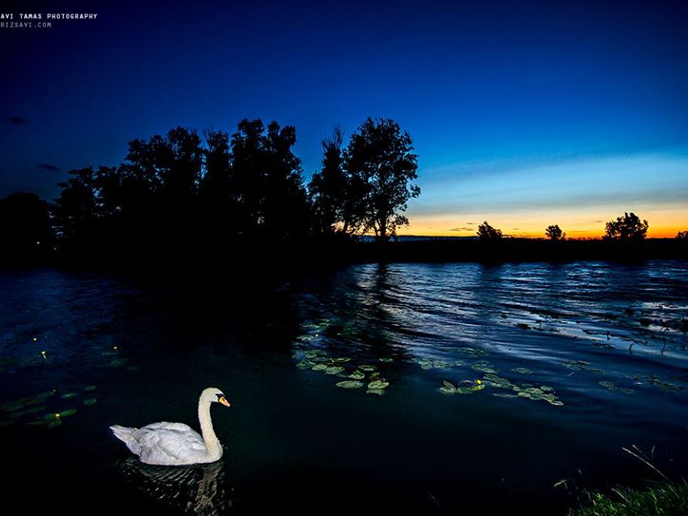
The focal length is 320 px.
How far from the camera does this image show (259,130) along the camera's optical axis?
152ft

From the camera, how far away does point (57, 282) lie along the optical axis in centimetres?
3117

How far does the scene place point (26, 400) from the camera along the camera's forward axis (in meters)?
7.15

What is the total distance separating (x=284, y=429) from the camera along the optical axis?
614 centimetres

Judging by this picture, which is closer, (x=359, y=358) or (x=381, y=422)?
(x=381, y=422)

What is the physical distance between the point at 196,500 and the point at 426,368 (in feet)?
19.9

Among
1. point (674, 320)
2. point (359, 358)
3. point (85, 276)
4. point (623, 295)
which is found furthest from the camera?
point (85, 276)

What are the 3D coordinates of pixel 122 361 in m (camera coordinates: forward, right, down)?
(9.70, -6.45, 3.04)

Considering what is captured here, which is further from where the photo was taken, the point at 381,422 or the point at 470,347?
the point at 470,347

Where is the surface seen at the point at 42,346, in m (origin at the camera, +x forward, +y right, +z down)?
(11.39, -10.23, 3.02)

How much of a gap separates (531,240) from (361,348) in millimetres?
51516

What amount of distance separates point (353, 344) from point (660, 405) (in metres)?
7.78

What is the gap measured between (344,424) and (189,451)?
2682 millimetres

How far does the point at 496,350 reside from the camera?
32.4 feet

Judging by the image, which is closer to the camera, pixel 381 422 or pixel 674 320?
pixel 381 422

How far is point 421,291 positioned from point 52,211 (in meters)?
68.7

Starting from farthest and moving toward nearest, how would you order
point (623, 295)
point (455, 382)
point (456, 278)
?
point (456, 278) > point (623, 295) > point (455, 382)

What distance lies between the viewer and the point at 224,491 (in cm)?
454

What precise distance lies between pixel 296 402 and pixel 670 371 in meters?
9.32

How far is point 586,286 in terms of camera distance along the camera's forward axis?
75.7 feet

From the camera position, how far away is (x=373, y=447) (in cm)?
550

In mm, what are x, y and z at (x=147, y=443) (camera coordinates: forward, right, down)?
(5046, -2987, 2844)

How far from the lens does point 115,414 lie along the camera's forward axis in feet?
21.8
